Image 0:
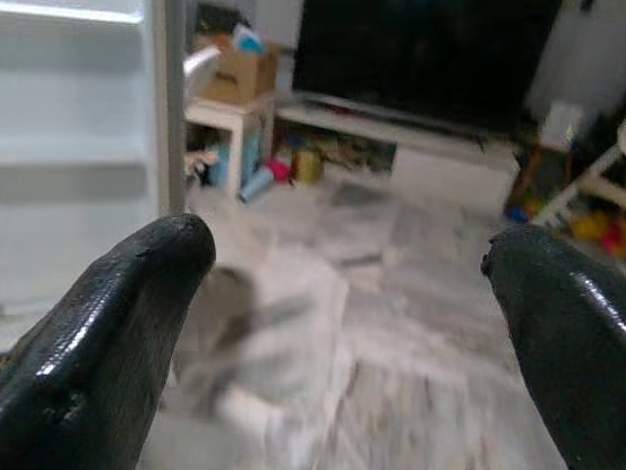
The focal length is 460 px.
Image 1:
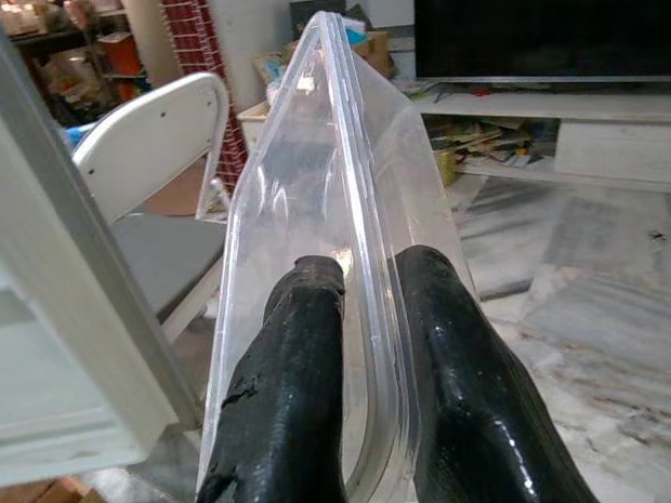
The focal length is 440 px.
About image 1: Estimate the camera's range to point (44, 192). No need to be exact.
Approximately 48 cm.
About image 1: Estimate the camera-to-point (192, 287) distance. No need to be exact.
Approximately 81 cm.
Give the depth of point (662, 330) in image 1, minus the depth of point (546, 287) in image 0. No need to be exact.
98 cm.
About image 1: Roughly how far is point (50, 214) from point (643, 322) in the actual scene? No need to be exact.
Approximately 125 cm.
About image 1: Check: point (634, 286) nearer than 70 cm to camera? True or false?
False.
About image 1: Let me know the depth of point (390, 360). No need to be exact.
Approximately 8 cm.
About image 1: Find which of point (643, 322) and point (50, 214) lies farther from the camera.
Point (643, 322).
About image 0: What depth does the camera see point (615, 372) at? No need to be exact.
Approximately 7 cm.
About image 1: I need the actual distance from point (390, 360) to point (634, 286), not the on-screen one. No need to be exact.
Approximately 137 cm.
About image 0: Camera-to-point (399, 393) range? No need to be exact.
Approximately 118 cm.
